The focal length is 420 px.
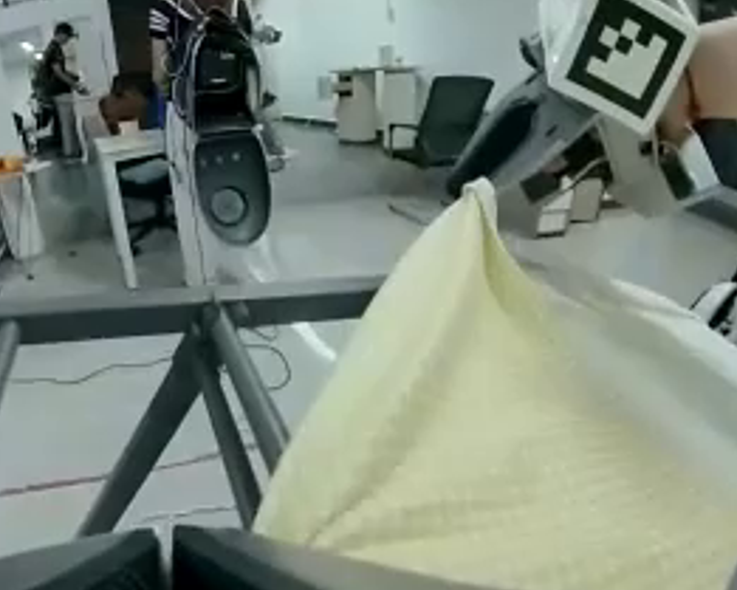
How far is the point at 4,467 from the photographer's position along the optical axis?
882 mm

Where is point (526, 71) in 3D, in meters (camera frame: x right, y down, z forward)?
(1.250, -1.586, 3.198)

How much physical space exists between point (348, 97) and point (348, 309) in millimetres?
4570

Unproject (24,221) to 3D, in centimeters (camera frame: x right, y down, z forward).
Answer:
(-218.9, -54.3, 215.4)

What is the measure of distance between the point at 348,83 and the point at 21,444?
14.141 ft

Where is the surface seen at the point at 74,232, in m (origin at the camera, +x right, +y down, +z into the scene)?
(-2.083, -0.504, 2.593)

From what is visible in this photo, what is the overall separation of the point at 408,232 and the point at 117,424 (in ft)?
7.34

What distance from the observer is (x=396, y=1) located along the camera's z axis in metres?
3.98

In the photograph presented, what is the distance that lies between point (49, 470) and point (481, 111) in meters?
3.19

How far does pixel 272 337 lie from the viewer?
5.611ft

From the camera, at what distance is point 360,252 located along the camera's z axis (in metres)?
2.60

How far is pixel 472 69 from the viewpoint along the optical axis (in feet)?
11.70

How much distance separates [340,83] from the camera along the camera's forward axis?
4298 millimetres

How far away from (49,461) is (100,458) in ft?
0.54

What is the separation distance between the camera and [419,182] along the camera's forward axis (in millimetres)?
3880

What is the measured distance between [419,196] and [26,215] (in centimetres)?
307.2

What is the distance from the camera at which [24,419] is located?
106.4 centimetres

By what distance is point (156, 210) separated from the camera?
2.56m
